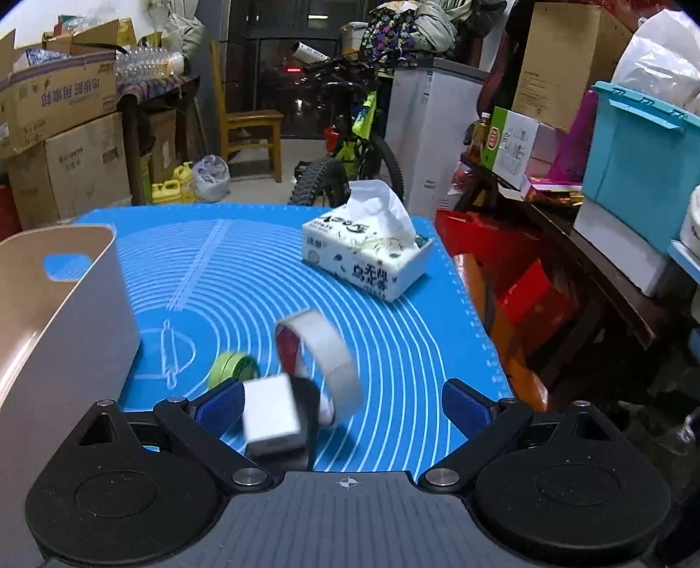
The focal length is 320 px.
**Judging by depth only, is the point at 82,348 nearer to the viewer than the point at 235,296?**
Yes.

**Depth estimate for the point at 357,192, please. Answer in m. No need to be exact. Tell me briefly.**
About 0.41 meters.

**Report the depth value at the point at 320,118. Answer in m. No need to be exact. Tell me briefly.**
Around 2.77 meters.

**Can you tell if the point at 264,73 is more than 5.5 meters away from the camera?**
No.

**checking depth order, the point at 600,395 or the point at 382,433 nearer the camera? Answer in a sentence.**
The nearer one is the point at 382,433.

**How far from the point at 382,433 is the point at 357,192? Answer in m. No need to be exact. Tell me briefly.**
Estimated: 0.30 meters.

